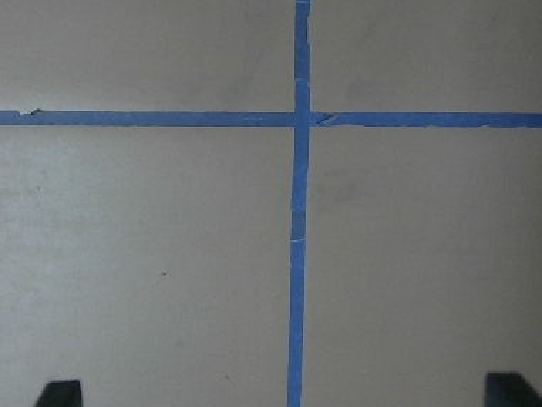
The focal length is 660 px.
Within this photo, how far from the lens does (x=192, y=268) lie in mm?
467

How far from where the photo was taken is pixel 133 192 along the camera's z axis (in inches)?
17.81

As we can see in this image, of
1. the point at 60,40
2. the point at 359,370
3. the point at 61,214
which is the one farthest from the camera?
the point at 359,370

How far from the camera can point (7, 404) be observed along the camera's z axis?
0.486m

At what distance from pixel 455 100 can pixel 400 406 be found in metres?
0.224

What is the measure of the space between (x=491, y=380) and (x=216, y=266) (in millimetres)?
331

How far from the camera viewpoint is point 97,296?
469mm

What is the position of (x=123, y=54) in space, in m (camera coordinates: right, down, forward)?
(-0.098, -0.099, 0.429)

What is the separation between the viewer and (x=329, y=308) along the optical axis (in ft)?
1.571

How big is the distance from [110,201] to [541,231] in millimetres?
299

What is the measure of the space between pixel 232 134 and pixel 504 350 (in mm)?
249

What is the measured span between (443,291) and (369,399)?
9.6 cm

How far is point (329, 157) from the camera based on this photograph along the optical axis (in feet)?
1.485

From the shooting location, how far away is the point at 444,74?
0.443 metres

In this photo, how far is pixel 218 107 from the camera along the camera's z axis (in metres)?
0.441

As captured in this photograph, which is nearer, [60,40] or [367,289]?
[60,40]

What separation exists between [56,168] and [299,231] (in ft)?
0.568

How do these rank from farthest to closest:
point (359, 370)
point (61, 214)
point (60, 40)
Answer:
point (359, 370), point (61, 214), point (60, 40)

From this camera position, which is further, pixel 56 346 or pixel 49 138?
pixel 56 346

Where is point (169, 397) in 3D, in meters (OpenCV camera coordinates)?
(-0.074, 0.141, 0.490)

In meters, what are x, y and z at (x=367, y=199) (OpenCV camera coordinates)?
(0.066, -0.003, 0.461)

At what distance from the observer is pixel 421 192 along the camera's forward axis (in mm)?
462

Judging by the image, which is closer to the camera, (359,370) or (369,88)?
(369,88)
